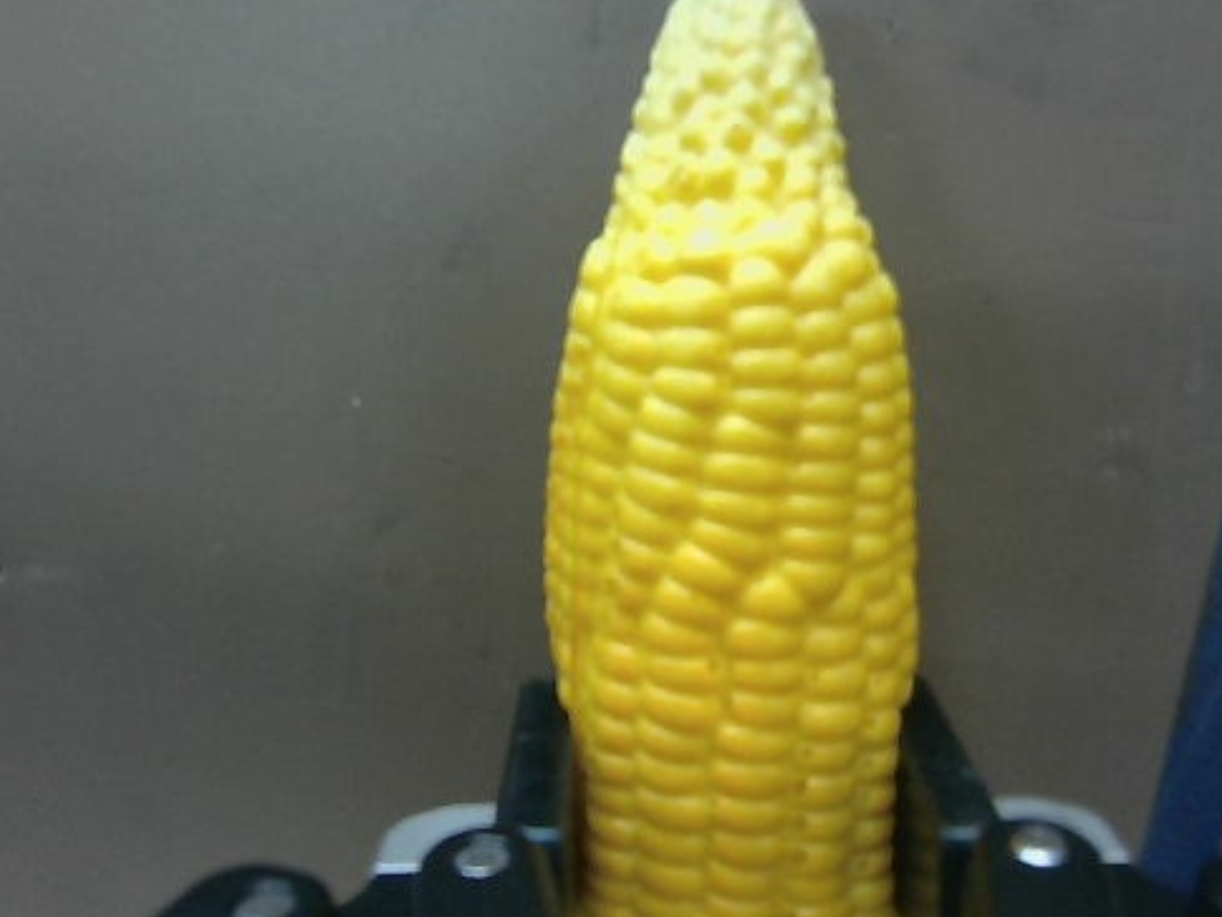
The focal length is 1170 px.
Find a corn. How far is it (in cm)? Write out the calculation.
Pixel: (733, 438)
Endpoints: (551, 437), (912, 437)
Span in the image = 912 − 551 = 361 px
Actual span ≈ 4.1 cm
Distance = focal length × actual span ÷ span in the image = 1170 × 4.1 ÷ 361 = 13.3 cm
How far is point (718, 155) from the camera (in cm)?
12.3
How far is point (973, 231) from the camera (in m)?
0.15
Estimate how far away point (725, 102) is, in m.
0.12
